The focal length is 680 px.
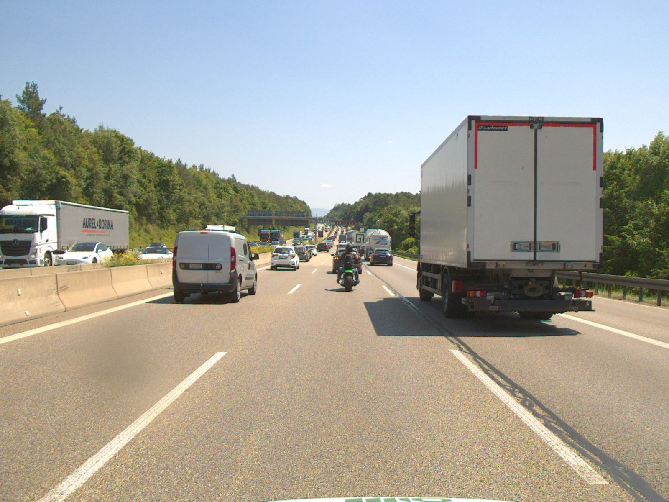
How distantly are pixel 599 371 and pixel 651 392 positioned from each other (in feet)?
4.39

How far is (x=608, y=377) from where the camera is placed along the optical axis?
8.17 metres

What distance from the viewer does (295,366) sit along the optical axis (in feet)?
28.5

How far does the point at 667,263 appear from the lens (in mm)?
31526

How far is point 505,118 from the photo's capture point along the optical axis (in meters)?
12.1

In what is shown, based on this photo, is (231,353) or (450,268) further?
(450,268)

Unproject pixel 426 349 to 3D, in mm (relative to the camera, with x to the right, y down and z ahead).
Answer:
(1416, 1444, 10332)

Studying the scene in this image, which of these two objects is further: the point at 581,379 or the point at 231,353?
the point at 231,353

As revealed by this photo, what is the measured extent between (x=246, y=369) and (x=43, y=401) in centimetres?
252

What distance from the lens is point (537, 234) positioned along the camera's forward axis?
1213 cm

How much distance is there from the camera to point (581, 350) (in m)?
10.3

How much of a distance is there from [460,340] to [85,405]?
6.63 m

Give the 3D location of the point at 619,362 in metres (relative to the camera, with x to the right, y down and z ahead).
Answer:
(3.96, 1.47, 9.25)

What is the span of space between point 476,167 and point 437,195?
4678 millimetres

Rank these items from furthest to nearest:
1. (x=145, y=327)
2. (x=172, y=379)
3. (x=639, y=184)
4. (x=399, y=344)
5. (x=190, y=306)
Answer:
(x=639, y=184) > (x=190, y=306) > (x=145, y=327) > (x=399, y=344) > (x=172, y=379)

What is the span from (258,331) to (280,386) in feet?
16.1

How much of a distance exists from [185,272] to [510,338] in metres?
9.14

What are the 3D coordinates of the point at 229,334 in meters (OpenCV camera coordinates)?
(-1.82, 1.39, 11.81)

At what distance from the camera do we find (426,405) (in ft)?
22.3

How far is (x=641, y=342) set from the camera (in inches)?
441

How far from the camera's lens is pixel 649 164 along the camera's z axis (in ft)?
116

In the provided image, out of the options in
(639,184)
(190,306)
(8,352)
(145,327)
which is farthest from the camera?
(639,184)

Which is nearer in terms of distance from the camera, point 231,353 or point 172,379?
point 172,379
